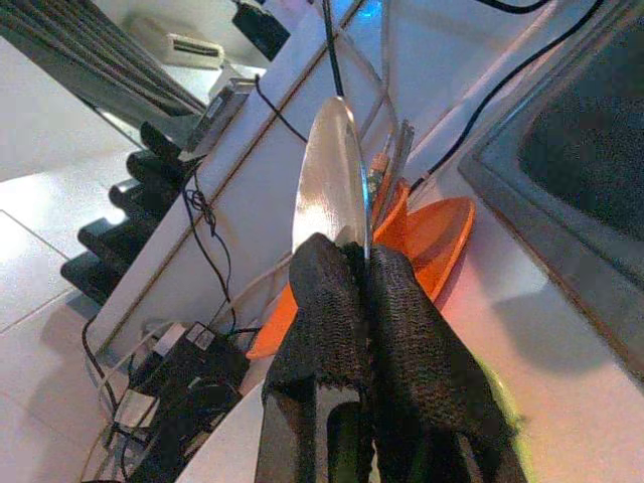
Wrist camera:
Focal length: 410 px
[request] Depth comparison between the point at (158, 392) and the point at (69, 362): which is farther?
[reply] The point at (69, 362).
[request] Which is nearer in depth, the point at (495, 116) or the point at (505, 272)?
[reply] The point at (505, 272).
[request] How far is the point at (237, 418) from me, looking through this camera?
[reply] Approximately 209 millimeters.
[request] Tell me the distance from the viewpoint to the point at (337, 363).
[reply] Approximately 62 millimeters.
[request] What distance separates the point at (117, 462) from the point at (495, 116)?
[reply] Approximately 699 millimeters.
